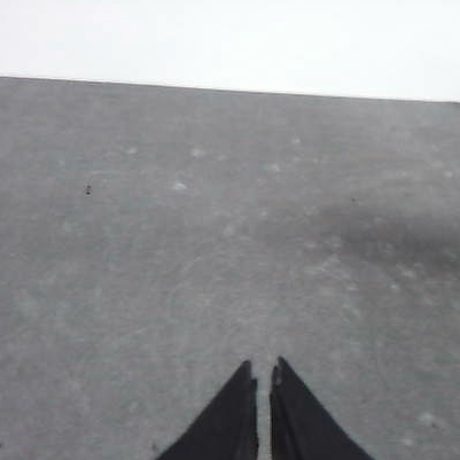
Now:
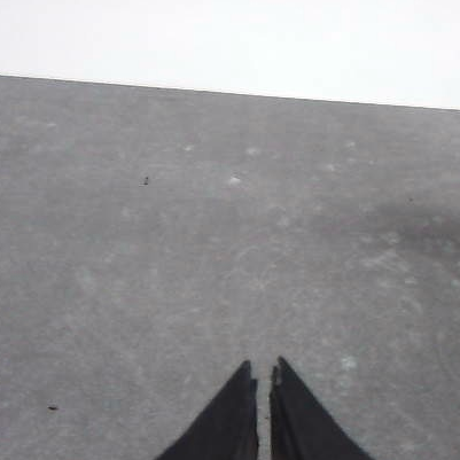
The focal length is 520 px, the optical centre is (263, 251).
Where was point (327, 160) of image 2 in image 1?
[273, 159]
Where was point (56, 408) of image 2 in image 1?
[2, 445]
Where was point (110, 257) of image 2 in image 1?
[52, 277]
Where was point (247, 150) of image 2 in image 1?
[192, 152]
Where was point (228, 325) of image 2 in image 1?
[174, 345]
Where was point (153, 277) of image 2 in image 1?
[97, 297]
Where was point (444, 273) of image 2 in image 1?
[384, 277]
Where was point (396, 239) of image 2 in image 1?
[339, 243]
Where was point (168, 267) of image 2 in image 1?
[112, 286]
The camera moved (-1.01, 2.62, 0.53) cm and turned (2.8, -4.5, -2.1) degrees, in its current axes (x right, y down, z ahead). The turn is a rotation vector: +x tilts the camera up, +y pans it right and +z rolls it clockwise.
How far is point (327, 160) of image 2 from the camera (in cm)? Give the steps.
Same point in image 1: (273, 159)
Lens distortion: small
With the camera's turn undone = (273, 159) rotated by (-2.8, 4.5, 2.1) degrees = (317, 186)
Disparity in y = 186 - 160 = 26 px
Pixels from centre = 186 - 251 = -65 px
Depth = (focal length × move down - pixels from centre × move ahead) / disparity = (520 × 2.62 - (-65) × 0.53) / 26 = (1362.4 - (-34.45)) / 26 = 1396.85 / 26 = 53.7 cm
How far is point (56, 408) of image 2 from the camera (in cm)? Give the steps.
Same point in image 1: (2, 445)
Lens distortion: small
With the camera's turn undone = (2, 445) rotated by (-2.8, 4.5, 2.1) degrees = (40, 458)
Disparity in y = 458 - 408 = 50 px
Pixels from centre = 458 - 251 = 207 px
Depth = (focal length × move down - pixels from centre × move ahead) / disparity = (520 × 2.62 - 207 × 0.53) / 50 = (1362.4 - 109.71) / 50 = 1252.69 / 50 = 25.1 cm
